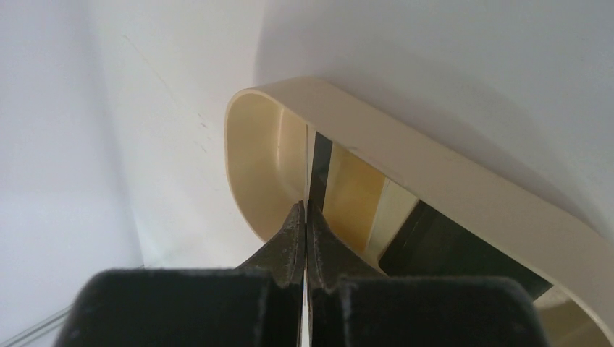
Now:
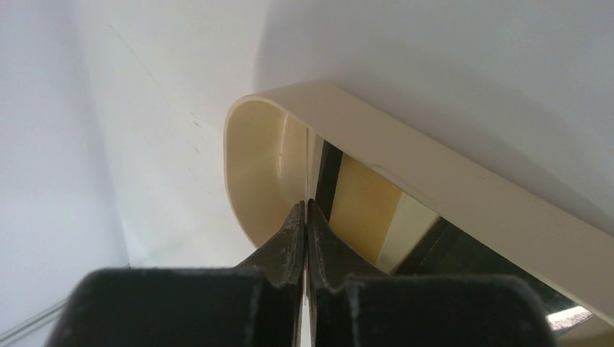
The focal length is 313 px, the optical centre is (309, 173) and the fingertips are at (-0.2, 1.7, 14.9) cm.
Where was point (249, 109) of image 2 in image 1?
[247, 102]
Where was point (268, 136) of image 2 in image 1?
[266, 129]
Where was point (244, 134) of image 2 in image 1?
[243, 127]
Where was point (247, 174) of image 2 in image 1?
[247, 167]
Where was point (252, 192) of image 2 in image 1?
[253, 185]
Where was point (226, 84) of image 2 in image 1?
[229, 86]
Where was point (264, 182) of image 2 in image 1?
[264, 175]
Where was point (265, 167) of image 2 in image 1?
[264, 159]
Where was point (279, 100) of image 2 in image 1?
[275, 95]
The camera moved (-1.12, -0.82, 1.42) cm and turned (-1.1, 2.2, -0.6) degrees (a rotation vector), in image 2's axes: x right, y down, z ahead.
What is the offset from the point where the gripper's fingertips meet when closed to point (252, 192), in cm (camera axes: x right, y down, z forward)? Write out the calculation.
Match in image 1: (253, 185)
Lens distortion: small
With the camera's turn undone = (253, 185) rotated by (1.1, -2.2, 0.6) degrees = (240, 178)
Disparity in y = 178 − 192 = -14 px
Pixels from centre = 178 − 173 = 5 px
Depth = (focal length × move down − pixels from centre × move ahead) / disparity = (313 × (-0.82) − 5 × 1.42) / (-14) = (-256.66 − 7.1) / (-14) = -263.76 / (-14) = 18.8 cm
Right of the camera = (x − centre x) × depth / focal length = (252 − 309) × 18.8 / 313 = -3.4 cm
Down from the camera = (y − centre y) × depth / focal length = (192 − 173) × 18.8 / 313 = 1.1 cm
Offset = (right, down, depth) − fingertips = (-3.4, 1.1, 18.8) − (-0.2, 1.7, 14.9) = (-3.2, -0.6, 3.9) cm
If I closed now, would that point be between the fingertips? no
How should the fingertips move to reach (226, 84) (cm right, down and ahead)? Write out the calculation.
Match in image 1: (229, 86)
Lens distortion: small
With the camera's turn undone = (229, 86) rotated by (1.1, -2.2, 0.6) degrees = (217, 78)
Disparity in x = 217 − 226 = -9 px, too small to triangulate
Depth by eye ≈ 21.9 cm
Right of the camera = (x − centre x) × depth / focal length = (226 − 309) × 21.9 / 313 = -5.8 cm
Down from the camera = (y − centre y) × depth / focal length = (84 − 173) × 21.9 / 313 = -6.2 cm
Offset = (right, down, depth) − fingertips = (-5.8, -6.2, 21.9) − (-0.2, 1.7, 14.9) = (-5.6, -7.9, 7.0) cm
If I closed now, would that point be between the fingertips? no
